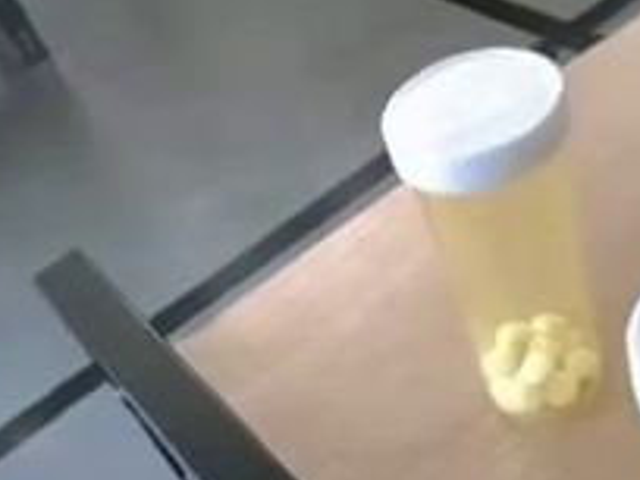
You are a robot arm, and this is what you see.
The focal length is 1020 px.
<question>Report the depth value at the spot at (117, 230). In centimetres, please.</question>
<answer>213.6 cm.</answer>
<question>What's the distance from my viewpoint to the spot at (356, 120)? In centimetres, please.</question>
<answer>Roughly 212.8 cm from the viewpoint.</answer>
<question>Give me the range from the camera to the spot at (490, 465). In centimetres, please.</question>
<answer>It's about 17.6 cm away.</answer>
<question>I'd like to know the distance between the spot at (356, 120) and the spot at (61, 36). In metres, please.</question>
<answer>1.142 m</answer>
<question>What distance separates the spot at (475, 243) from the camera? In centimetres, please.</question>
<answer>The depth is 15.6 cm.</answer>
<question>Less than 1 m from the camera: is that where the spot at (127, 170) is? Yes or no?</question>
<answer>no</answer>
